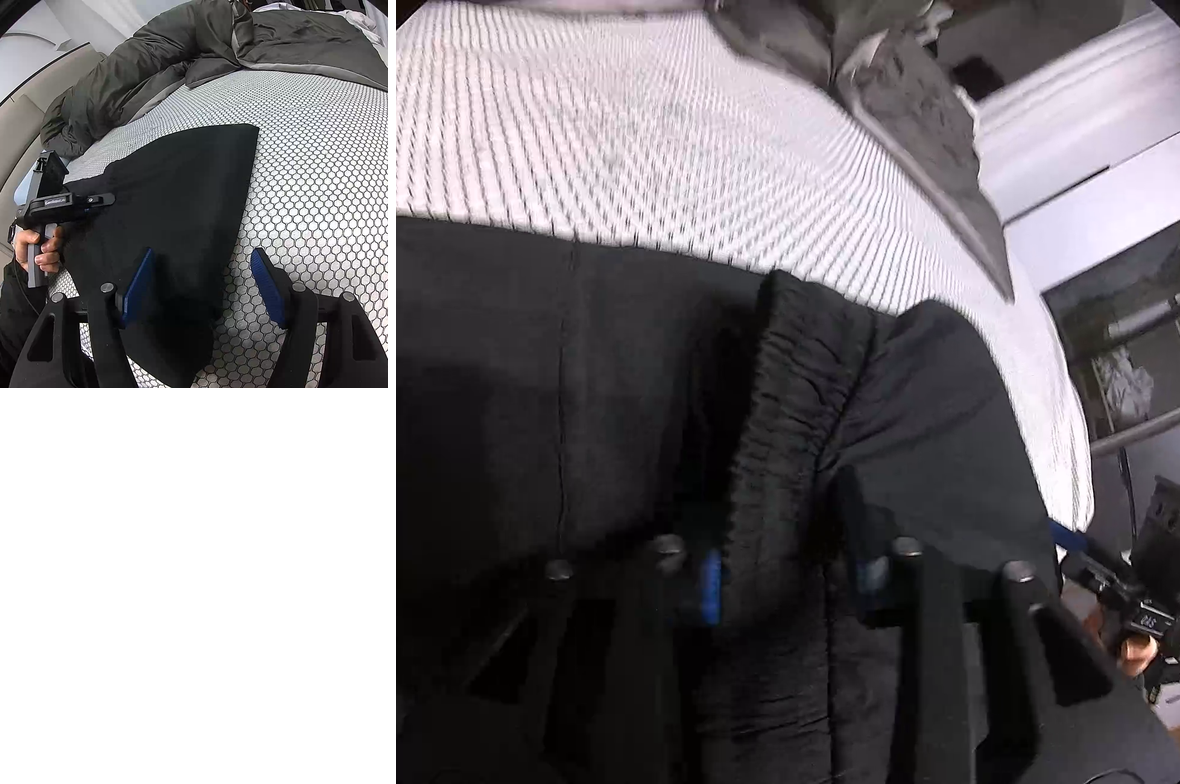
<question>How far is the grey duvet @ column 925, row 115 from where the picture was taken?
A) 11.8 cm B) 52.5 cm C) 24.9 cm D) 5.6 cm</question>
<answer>B</answer>
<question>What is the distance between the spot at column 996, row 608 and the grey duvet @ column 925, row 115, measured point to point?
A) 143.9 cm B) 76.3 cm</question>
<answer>B</answer>
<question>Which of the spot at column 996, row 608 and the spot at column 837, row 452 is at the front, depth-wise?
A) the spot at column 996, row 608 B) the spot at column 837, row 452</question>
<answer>A</answer>
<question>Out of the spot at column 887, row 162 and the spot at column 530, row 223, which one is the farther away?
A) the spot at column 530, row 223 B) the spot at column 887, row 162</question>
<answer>B</answer>
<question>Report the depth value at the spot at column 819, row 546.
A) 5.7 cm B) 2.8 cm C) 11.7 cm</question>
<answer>C</answer>
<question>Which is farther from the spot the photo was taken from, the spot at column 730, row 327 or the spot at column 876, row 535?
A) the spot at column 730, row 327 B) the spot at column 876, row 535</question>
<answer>A</answer>
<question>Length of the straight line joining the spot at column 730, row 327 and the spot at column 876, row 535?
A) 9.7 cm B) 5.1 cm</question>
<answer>A</answer>
